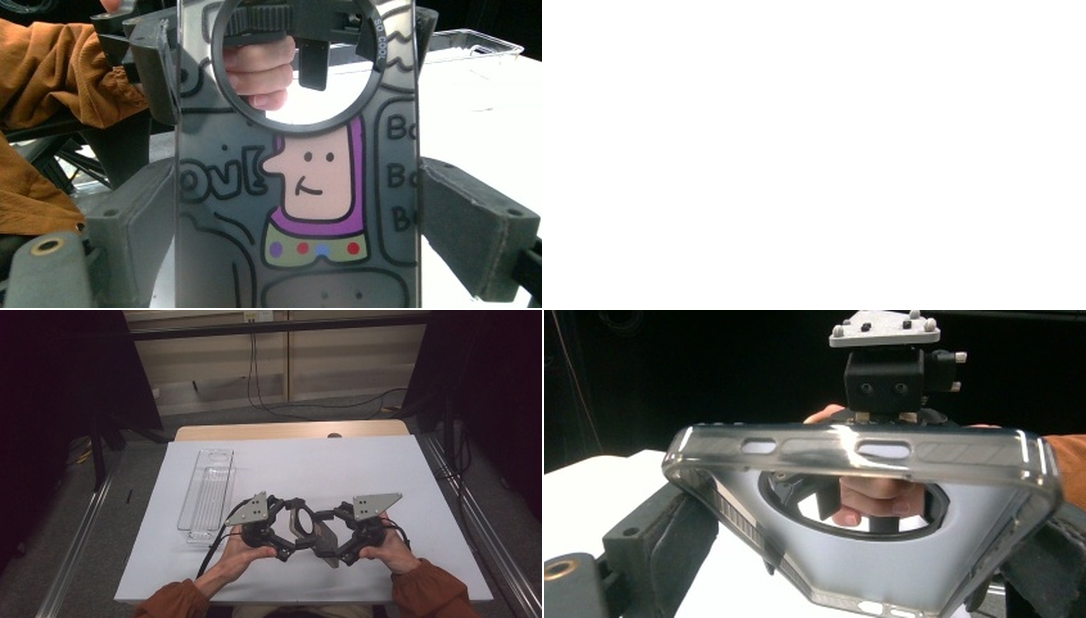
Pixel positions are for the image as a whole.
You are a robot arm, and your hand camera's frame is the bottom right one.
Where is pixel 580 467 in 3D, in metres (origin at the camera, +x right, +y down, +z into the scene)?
(-0.398, 0.006, 0.507)

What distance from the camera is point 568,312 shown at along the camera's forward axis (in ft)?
3.583

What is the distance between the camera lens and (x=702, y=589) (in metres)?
0.253

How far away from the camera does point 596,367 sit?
47.97 inches

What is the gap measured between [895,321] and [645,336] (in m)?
1.379

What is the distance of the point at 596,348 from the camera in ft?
3.952

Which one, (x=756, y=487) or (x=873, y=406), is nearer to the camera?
(x=756, y=487)

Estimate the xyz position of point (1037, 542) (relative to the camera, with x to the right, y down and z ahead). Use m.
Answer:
(0.051, 0.018, 0.069)

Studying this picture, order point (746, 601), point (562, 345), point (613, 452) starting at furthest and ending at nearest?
point (613, 452) > point (562, 345) > point (746, 601)

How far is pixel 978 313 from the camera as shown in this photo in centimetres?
94.2

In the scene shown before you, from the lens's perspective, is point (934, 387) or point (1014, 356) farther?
point (1014, 356)

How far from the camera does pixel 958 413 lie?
107.8 centimetres

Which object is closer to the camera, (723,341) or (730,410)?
(723,341)

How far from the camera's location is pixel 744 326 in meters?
1.145

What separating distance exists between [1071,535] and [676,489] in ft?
0.290

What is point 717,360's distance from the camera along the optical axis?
1219 millimetres

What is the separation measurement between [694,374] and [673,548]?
1.339 m

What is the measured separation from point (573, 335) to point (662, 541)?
4.782ft

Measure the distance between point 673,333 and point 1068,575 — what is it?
1.424 m

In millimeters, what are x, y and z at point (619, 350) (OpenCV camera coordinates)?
(-841, -486, 1282)

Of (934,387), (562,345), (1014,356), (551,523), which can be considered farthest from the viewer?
(562,345)

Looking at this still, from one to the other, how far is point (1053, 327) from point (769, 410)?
100.3 cm

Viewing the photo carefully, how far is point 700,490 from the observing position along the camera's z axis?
2.88 inches
